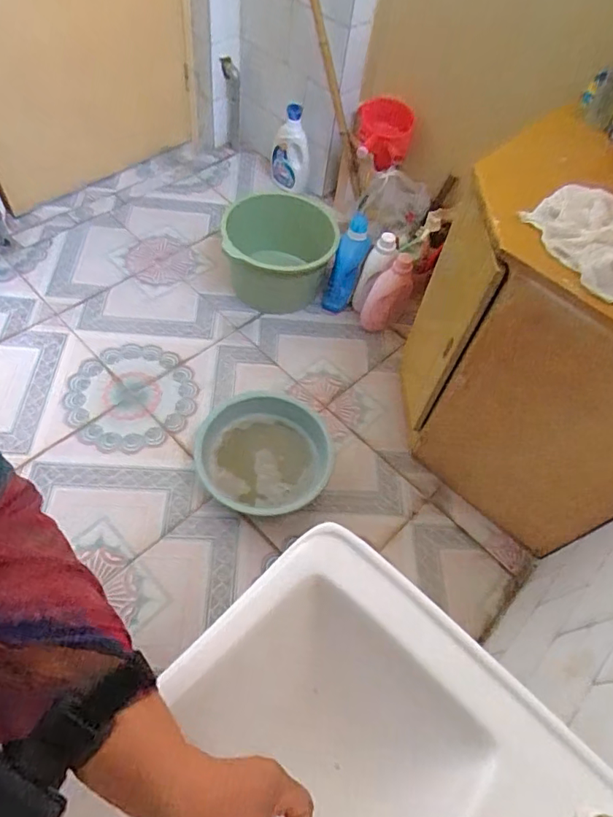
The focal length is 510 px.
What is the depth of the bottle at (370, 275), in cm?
163.7
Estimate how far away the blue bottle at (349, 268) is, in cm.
164.0
